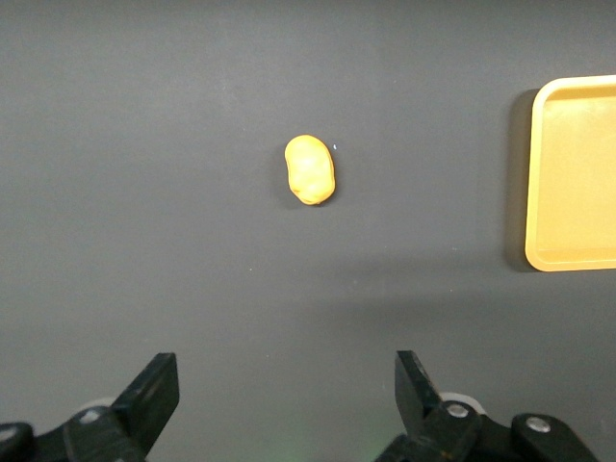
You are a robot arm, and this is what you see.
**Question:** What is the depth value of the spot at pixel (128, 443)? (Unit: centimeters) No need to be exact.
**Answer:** The spot at pixel (128, 443) sits about 9 centimeters away.

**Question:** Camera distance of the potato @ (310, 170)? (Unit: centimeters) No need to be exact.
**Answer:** Approximately 50 centimeters.

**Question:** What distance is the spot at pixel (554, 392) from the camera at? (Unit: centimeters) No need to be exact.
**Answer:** Its depth is about 60 centimeters.

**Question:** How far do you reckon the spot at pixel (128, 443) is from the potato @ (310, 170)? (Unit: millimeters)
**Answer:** Around 436 millimeters, point to point.

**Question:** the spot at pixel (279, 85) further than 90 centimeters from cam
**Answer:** no

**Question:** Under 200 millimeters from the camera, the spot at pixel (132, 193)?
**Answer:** no

